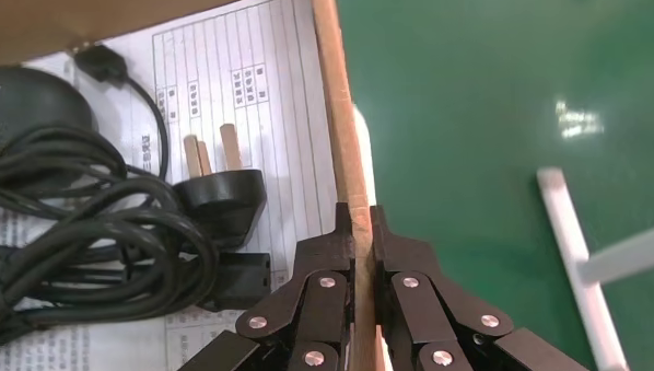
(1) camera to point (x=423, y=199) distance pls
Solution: 105.0 cm.
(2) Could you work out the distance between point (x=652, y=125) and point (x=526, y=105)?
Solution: 30.7 cm.
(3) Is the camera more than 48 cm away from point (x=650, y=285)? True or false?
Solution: True.
